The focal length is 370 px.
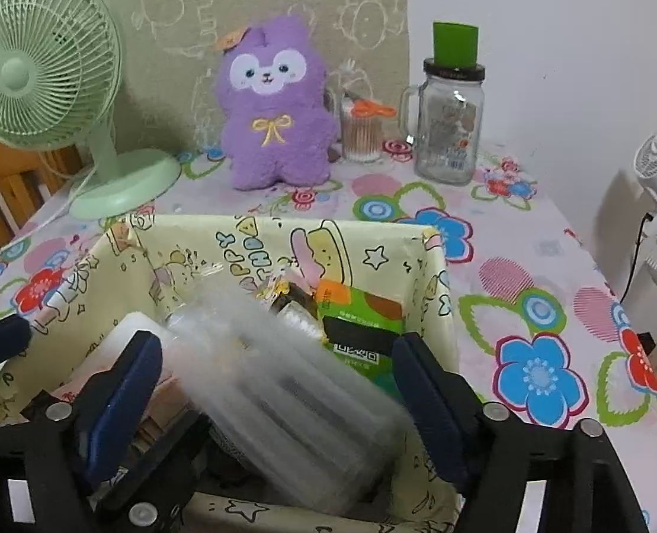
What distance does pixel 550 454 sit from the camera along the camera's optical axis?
0.207ft

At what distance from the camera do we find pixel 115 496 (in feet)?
0.22

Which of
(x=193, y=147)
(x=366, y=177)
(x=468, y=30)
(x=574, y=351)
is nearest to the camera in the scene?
(x=574, y=351)

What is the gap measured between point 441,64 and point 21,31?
429 millimetres

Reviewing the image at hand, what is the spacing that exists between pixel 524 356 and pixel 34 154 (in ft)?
2.40

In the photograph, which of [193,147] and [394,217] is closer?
[394,217]

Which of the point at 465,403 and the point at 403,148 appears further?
the point at 403,148

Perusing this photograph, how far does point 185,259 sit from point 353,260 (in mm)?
101

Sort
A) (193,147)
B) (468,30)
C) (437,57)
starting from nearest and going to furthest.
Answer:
(468,30), (437,57), (193,147)

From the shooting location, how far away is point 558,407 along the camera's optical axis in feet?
0.65

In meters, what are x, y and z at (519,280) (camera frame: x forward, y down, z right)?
(0.290, 0.014, 0.168)

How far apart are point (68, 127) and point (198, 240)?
0.818ft

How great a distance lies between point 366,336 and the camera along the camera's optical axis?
0.588ft

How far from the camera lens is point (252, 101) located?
1.210 feet

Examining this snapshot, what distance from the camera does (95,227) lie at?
369 millimetres

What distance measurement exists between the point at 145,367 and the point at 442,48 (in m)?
0.39

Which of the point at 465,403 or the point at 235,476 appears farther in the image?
the point at 235,476

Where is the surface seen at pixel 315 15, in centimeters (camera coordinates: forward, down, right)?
(39.5, -32.6, -0.6)

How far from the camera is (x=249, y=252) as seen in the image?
20.3 cm

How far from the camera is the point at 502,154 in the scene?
0.47m

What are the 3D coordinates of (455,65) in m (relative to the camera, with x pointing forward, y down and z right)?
(0.325, -0.205, 0.141)

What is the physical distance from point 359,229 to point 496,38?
0.43 metres

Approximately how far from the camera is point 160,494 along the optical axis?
2.97 inches
